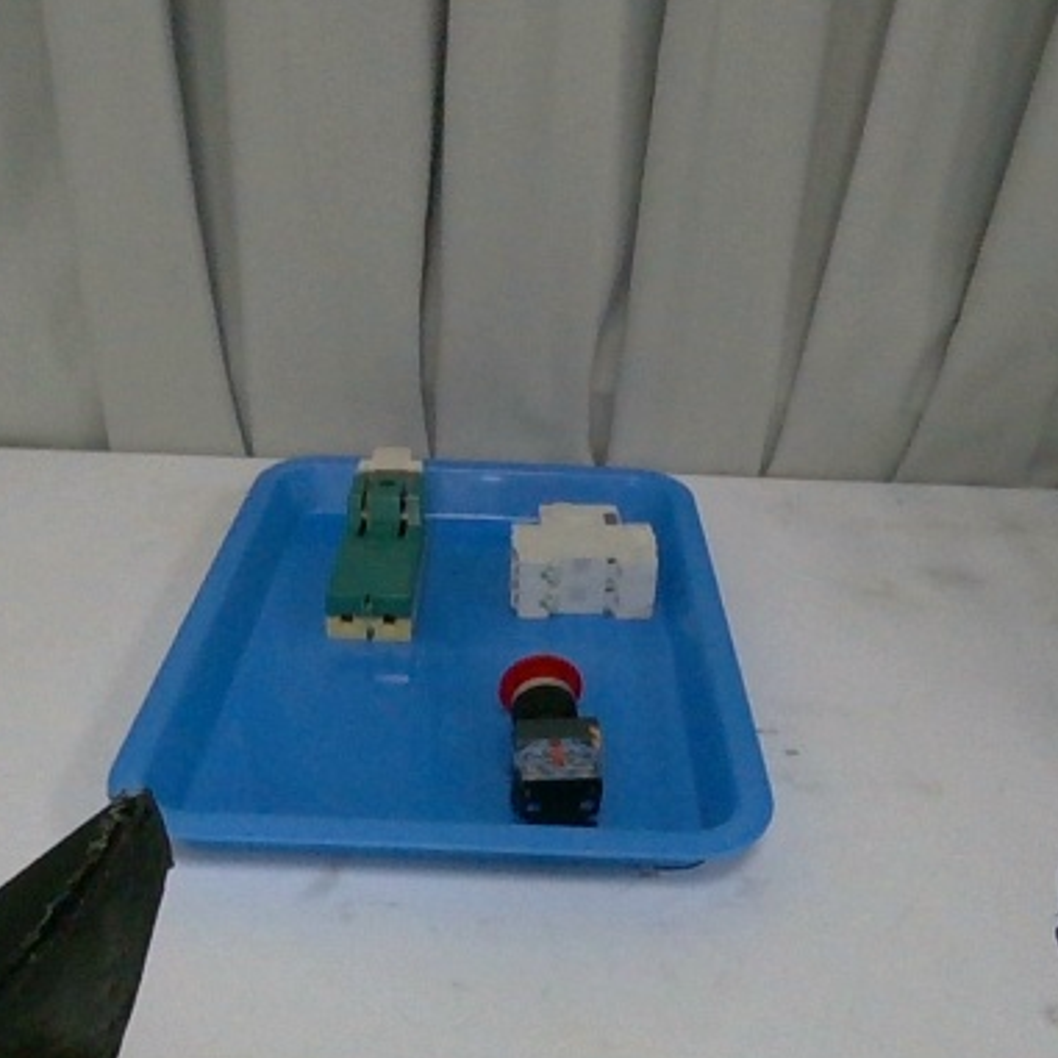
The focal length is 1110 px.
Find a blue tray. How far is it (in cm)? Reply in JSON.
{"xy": [279, 737], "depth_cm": 50.9}
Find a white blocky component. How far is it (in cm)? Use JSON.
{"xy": [581, 559], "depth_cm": 58.8}
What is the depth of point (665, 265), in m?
0.64
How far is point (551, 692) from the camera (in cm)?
48.7
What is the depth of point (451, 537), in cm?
67.5
